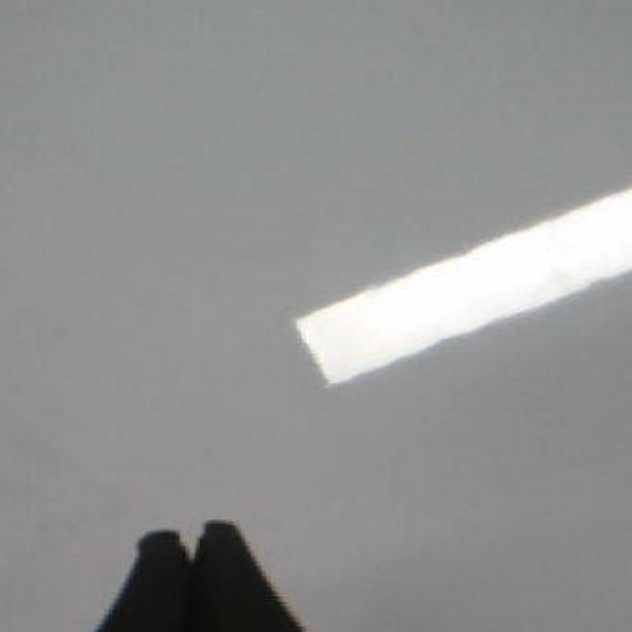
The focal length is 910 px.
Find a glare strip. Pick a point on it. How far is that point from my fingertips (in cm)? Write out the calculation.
Where the fingertips would meet: at (203, 595), depth ≈ 11.7 cm
Glare strip: at (548, 255), depth ≈ 26.5 cm
Ahead = object depth - fingertip depth = 26.5 - 11.7 = 14.8 cm
Right of the fingertips ≈ 10.0 cm
Down from the fingertips ≈ -5.8 cm
Straight-line distance = √(ahead² + right² + down²) = √(14.8² + 10.0² + (-5.8)²) = 18.8 cm
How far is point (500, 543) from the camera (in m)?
0.246
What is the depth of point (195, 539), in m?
0.279
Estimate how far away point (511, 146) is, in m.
0.280
